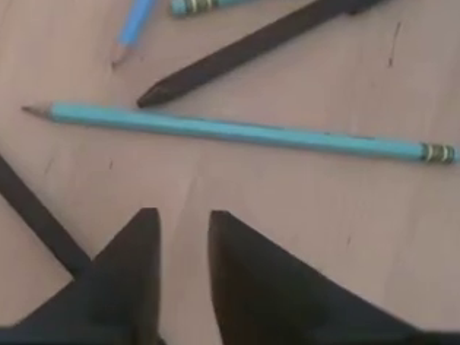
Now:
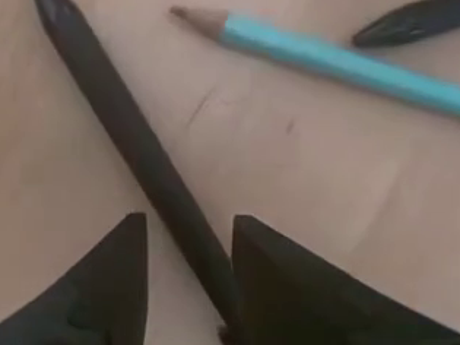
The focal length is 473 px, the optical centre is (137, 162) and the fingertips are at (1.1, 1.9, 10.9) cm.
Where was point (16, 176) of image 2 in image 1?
out of view
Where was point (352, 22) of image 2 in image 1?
[135, 93]
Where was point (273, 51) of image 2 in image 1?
[87, 120]
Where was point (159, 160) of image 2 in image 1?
[34, 202]
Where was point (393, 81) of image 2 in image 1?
[168, 124]
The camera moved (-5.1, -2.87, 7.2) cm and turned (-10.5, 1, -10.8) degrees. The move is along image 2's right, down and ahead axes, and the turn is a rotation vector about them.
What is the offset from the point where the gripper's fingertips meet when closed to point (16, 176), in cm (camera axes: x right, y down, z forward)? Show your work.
Same point in image 1: out of view, so can't triangulate
Estimated depth ~ 11.5 cm
Right of the camera = (x - centre x) * depth / focal length = (16 - 137) * 11.5 / 473 = -2.9 cm
Down from the camera = (y - centre y) * depth / focal length = (176 - 162) * 11.5 / 473 = 0.3 cm
From the fingertips = (right, down, depth) - fingertips = (-2.9, 0.3, 11.5) - (1.1, 1.9, 10.9) = (-4.0, -1.6, 0.6) cm
Between the fingers? maybe
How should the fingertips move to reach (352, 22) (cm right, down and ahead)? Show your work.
Same point in image 1: (135, 93)
Lens distortion: small
Without the rotation = (135, 93) rotated by (10.5, -1, 10.8) degrees = (148, 2)
Disparity in x = 148 - 352 = -204 px
Pixels from centre = 148 - 137 = 11 px
Depth = (focal length * move right - pixels from centre * move ahead) / disparity = (473 * (-5.1) - 11 * 7.2) / (-204) = (-2412.3 - 79.2) / (-204) = -2491.5 / (-204) = 12.2 cm
Right of the camera = (x - centre x) * depth / focal length = (352 - 137) * 12.2 / 473 = 5.5 cm
Down from the camera = (y - centre y) * depth / focal length = (22 - 162) * 12.2 / 473 = -3.6 cm
From the fingertips = (right, down, depth) - fingertips = (5.5, -3.6, 12.2) - (1.1, 1.9, 10.9) = (4.4, -5.5, 1.3) cm
Between the fingers? no
